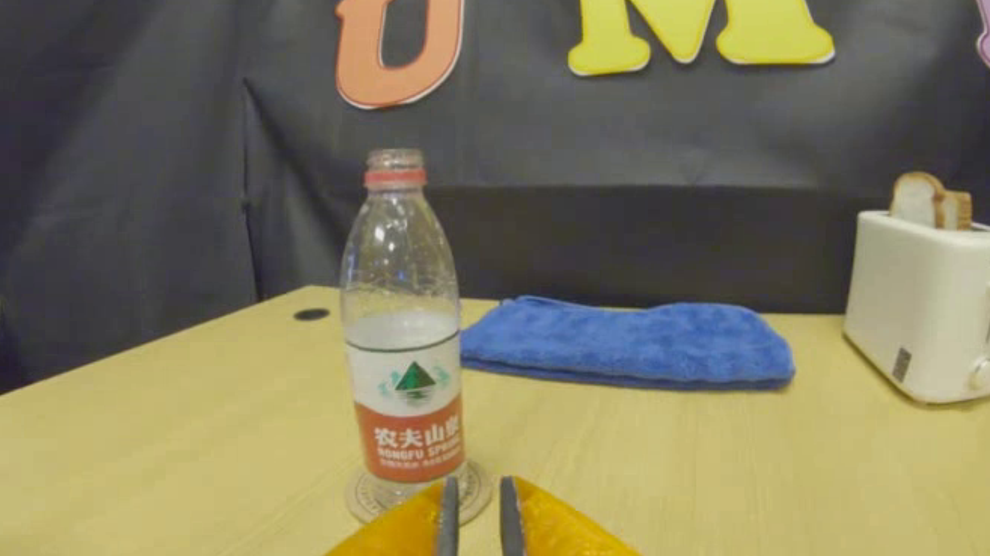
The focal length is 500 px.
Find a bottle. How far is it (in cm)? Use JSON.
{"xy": [395, 270], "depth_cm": 23.0}
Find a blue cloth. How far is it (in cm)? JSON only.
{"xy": [683, 345], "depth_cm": 45.3}
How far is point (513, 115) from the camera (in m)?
0.72
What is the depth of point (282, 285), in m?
1.15
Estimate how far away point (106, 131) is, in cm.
77.4
